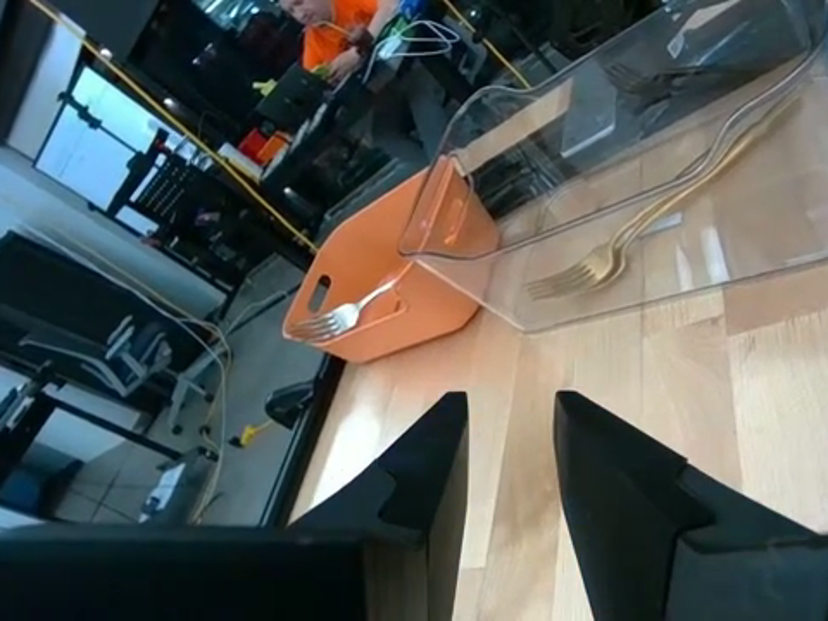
In a camera coordinate system whose z axis points into the scene, would the silver fork near 319,328 sit at a higher z than the gold fork near 602,264? Answer: Yes.
If the silver fork near 319,328 and the gold fork near 602,264 were swept leftward together in the camera's view, which of the gold fork near 602,264 or the silver fork near 319,328 would be at the back, liable to be bumped from behind? Answer: The gold fork.
If the silver fork near 319,328 is ranked as less distant from the camera than the gold fork near 602,264, is that ranking correct or wrong? Answer: Wrong.
If the gripper drifted off the gold fork near 602,264 and ended up over the silver fork near 319,328, which way did it drift, left or right? Answer: Left.
